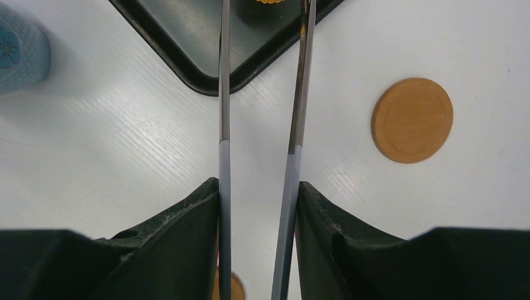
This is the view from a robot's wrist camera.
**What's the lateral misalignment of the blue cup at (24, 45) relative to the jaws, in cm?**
left 16 cm

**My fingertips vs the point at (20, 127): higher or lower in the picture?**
lower

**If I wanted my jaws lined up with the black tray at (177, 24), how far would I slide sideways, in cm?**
left 7 cm

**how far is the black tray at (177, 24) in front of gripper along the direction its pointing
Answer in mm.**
153 mm

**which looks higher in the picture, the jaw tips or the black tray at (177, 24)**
the black tray at (177, 24)

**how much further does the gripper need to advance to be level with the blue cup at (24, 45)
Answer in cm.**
9 cm

